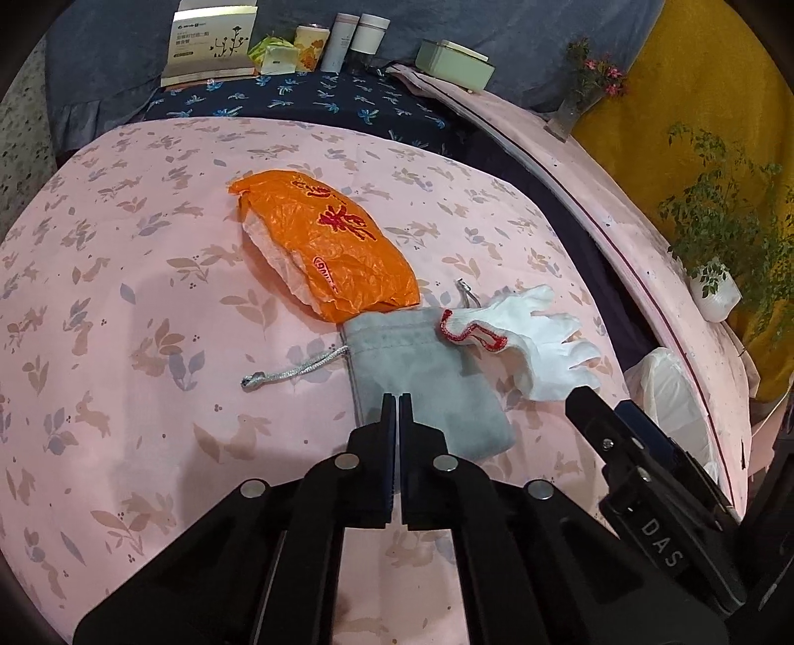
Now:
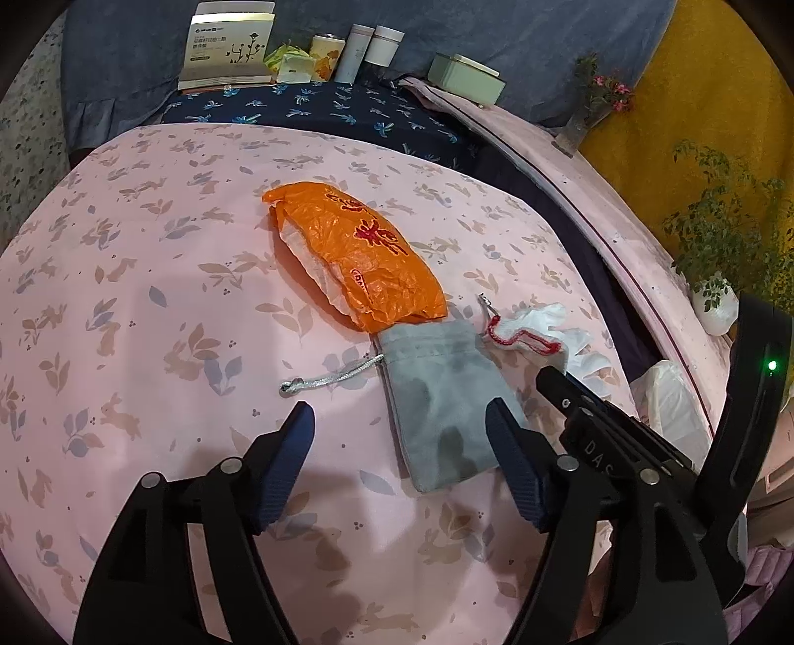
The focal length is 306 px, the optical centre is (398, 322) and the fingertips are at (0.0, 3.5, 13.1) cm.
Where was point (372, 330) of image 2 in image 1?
[337, 320]
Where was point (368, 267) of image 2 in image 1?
[332, 254]
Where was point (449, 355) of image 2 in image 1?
[419, 345]
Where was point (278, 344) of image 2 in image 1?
[241, 337]
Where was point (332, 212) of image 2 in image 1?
[296, 199]
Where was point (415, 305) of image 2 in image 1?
[382, 292]
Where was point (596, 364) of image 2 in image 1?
[584, 354]
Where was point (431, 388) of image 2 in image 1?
[398, 380]
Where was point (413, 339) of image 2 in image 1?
[380, 329]
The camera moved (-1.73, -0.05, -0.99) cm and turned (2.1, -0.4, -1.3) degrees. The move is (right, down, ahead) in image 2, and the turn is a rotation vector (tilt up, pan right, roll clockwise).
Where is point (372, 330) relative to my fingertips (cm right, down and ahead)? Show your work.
In image 1: (337, 320)
Lens distortion: small
Without the rotation = (337, 320) rotated by (-2.1, 0.4, 1.3) degrees = (339, 330)
Shift in x = 339 - 372 = -33 px
Pixels from centre = 339 - 398 = -59 px
Depth = (focal length * move right - pixels from centre * move ahead) / shift = (306 * (-1.73) - (-59) * (-0.99)) / (-33) = (-529.38 - 58.41) / (-33) = -587.79 / (-33) = 17.8 cm
Right of the camera = (x - centre x) * depth / focal length = (372 - 398) * 17.8 / 306 = -1.5 cm
Down from the camera = (y - centre y) * depth / focal length = (330 - 322) * 17.8 / 306 = 0.5 cm
Offset = (right, down, depth) - fingertips = (-1.5, 0.5, 17.8) - (0.0, 3.5, 13.1) = (-1.5, -3.0, 4.7) cm
If I closed now, would that point be between the fingertips? no
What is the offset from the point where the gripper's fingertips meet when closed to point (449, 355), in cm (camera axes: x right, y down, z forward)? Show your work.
In image 1: (419, 345)
Lens distortion: small
Without the rotation = (419, 345) rotated by (-2.1, 0.4, 1.3) degrees = (421, 357)
Shift in x = 421 - 449 = -28 px
Pixels from centre = 421 - 398 = 23 px
Depth = (focal length * move right - pixels from centre * move ahead) / shift = (306 * (-1.73) - 23 * (-0.99)) / (-28) = (-529.38 - (-22.77)) / (-28) = -506.61 / (-28) = 18.1 cm
Right of the camera = (x - centre x) * depth / focal length = (449 - 398) * 18.1 / 306 = 3.0 cm
Down from the camera = (y - centre y) * depth / focal length = (355 - 322) * 18.1 / 306 = 2.0 cm
Offset = (right, down, depth) - fingertips = (3.0, 2.0, 18.1) - (0.0, 3.5, 13.1) = (3.0, -1.5, 5.0) cm
If I closed now, would that point be between the fingertips? no
